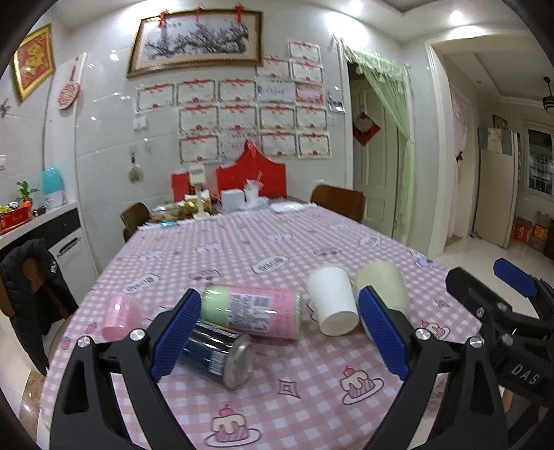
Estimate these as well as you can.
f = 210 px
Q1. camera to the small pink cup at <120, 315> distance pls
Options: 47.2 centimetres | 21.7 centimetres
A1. 21.7 centimetres

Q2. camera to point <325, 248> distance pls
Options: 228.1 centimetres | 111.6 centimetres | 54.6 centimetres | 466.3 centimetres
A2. 54.6 centimetres

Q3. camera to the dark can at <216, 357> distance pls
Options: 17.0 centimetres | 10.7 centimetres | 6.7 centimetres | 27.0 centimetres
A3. 17.0 centimetres

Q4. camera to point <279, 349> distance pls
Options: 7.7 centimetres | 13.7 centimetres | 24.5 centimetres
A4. 24.5 centimetres

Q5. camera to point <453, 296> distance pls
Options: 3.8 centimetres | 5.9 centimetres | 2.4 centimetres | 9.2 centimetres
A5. 9.2 centimetres

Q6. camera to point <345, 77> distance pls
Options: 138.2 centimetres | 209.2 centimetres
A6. 138.2 centimetres

